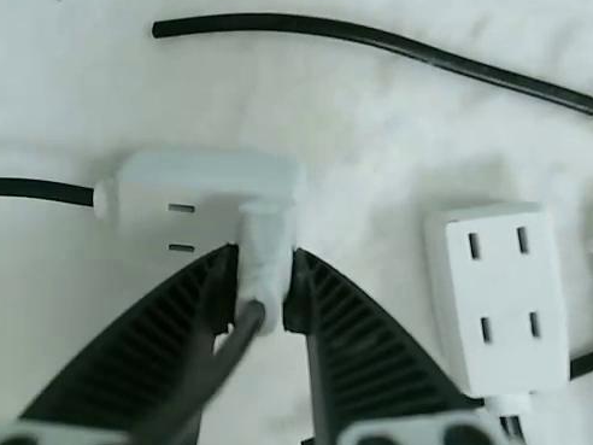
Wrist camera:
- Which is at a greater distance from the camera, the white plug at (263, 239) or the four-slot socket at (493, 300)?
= four-slot socket
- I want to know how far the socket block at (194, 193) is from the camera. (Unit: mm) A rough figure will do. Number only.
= 139
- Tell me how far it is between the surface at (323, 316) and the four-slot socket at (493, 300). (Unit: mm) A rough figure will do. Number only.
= 61
